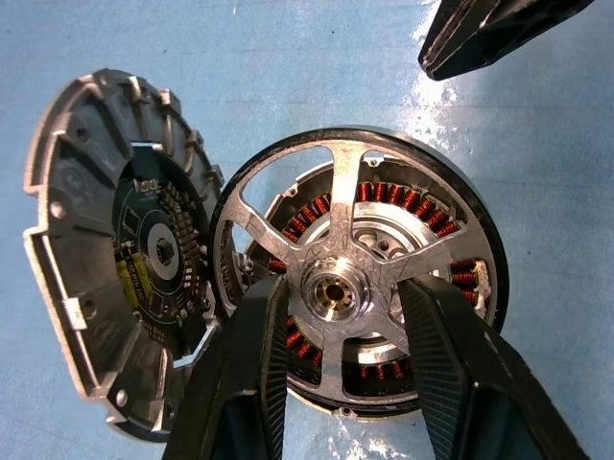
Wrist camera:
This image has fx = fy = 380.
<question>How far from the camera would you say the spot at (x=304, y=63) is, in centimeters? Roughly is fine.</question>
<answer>24 centimeters</answer>
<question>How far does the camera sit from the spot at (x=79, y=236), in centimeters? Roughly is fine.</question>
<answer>8 centimeters</answer>
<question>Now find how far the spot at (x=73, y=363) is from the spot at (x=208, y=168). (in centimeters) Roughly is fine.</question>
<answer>8 centimeters</answer>
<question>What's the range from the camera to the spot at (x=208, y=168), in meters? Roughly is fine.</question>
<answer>0.14 meters</answer>
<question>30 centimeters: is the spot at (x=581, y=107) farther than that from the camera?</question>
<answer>No</answer>
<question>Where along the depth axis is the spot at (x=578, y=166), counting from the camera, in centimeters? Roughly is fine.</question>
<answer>17 centimeters</answer>
